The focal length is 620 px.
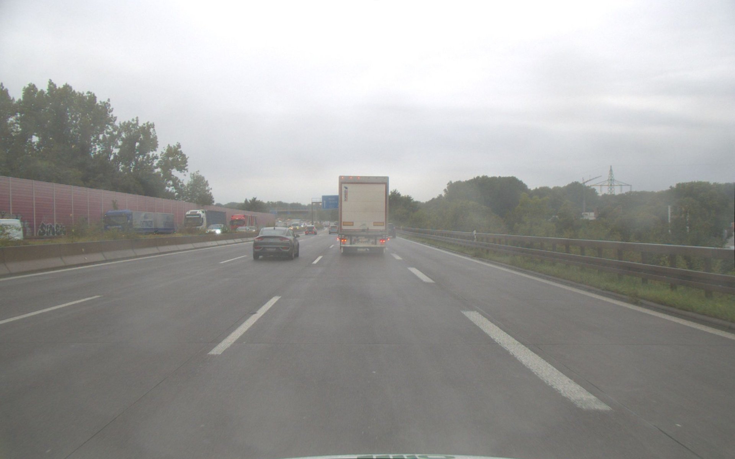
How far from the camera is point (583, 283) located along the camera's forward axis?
54.3 ft

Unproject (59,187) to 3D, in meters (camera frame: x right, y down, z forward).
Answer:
(-32.80, -3.84, 64.62)

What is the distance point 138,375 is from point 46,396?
947 mm

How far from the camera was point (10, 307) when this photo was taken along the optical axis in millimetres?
11731

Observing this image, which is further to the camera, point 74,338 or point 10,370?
point 74,338

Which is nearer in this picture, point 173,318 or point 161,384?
point 161,384

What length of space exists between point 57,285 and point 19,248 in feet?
24.2

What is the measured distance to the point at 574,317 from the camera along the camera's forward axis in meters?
10.7

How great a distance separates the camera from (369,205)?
31122mm

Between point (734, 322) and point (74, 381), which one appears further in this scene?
point (734, 322)

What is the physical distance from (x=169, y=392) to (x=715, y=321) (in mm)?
8826

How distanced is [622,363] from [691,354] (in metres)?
1.22

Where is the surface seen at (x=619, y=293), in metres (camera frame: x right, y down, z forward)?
(5.61, 1.47, 14.11)

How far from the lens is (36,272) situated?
19.7m

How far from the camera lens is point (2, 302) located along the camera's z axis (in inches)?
490

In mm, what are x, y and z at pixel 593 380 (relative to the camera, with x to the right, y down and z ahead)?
(2267, 1522, 6379)

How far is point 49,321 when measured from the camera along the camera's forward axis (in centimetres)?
1006

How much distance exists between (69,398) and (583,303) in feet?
32.7

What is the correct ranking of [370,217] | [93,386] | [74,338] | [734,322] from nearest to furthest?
1. [93,386]
2. [74,338]
3. [734,322]
4. [370,217]

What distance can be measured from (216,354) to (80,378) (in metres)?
1.62

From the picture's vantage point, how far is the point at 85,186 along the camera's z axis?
76011 millimetres

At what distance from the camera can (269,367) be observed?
6835 millimetres

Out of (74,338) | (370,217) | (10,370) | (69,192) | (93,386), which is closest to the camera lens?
(93,386)
